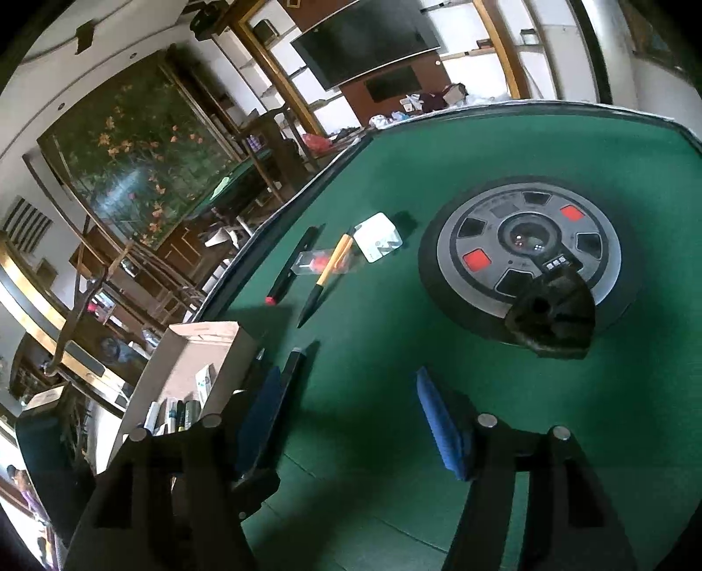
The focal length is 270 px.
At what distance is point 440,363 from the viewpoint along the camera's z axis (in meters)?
0.188

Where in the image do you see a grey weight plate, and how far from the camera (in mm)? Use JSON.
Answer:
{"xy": [522, 246], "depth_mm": 208}

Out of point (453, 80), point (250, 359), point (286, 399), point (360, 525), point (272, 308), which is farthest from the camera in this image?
point (453, 80)

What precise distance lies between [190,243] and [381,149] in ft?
9.199

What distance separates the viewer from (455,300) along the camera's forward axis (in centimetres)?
21.5

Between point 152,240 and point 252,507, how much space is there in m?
3.207

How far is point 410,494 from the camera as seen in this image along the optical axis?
0.442 ft

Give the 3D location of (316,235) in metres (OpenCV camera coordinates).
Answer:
(-0.052, -0.093, 0.409)

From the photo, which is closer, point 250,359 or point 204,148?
point 250,359

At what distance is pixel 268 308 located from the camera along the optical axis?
1.132 ft

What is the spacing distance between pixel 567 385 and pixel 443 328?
4.32 inches

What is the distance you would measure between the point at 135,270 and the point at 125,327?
60.3 centimetres

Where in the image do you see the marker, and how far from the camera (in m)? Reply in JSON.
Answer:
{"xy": [294, 365], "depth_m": 0.240}

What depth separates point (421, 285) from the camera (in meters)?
0.245

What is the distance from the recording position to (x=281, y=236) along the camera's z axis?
47.6 centimetres

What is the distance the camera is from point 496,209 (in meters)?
0.254

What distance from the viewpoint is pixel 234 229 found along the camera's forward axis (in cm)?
206.1

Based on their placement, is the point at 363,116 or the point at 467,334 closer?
the point at 467,334

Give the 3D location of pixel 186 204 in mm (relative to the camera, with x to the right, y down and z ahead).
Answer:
(-1913, -1065, 2619)
